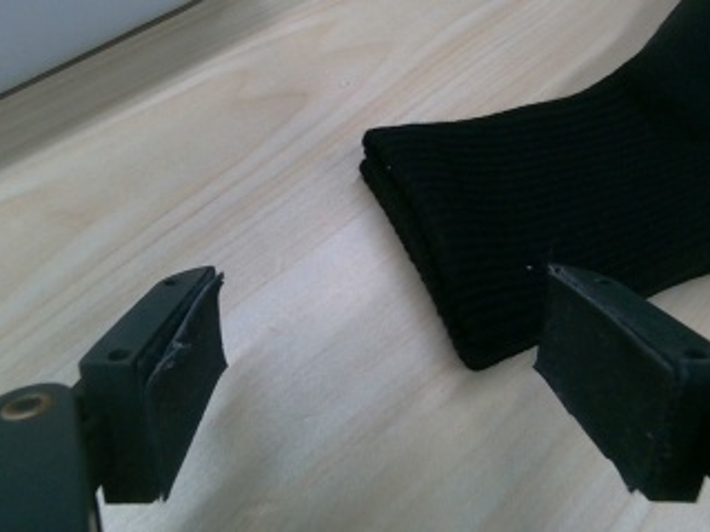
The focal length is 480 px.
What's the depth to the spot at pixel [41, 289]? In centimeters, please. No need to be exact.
approx. 13 centimeters

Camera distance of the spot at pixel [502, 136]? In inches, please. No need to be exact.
approx. 6 inches

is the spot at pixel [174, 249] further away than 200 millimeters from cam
no

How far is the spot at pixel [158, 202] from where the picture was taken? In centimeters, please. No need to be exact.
approx. 14 centimeters

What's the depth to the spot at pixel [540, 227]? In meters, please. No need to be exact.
approx. 0.14 meters

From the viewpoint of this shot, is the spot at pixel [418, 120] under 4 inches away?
no

